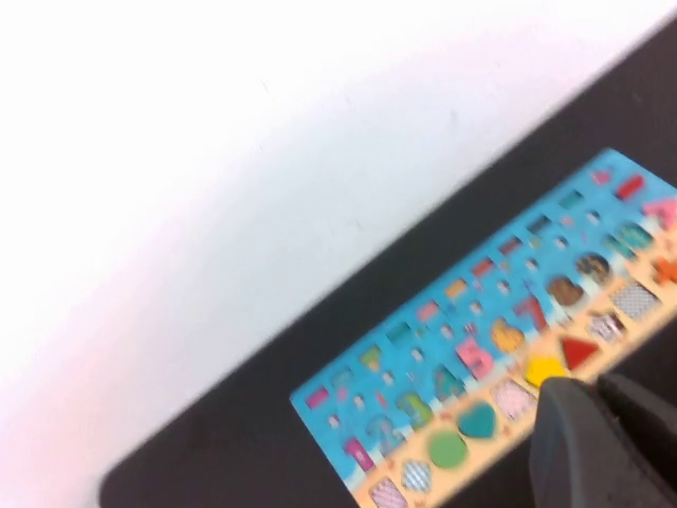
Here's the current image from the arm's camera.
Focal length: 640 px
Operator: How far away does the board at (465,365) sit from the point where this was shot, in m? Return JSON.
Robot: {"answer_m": 0.665}
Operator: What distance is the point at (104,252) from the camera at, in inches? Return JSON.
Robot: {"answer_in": 21.6}
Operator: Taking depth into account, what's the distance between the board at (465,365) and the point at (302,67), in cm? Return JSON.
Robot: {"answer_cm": 33.9}
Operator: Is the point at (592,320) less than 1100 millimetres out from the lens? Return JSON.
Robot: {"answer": true}
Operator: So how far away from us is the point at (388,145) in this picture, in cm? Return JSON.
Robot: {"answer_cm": 67.6}
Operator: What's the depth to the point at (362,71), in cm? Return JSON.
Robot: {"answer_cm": 58.8}
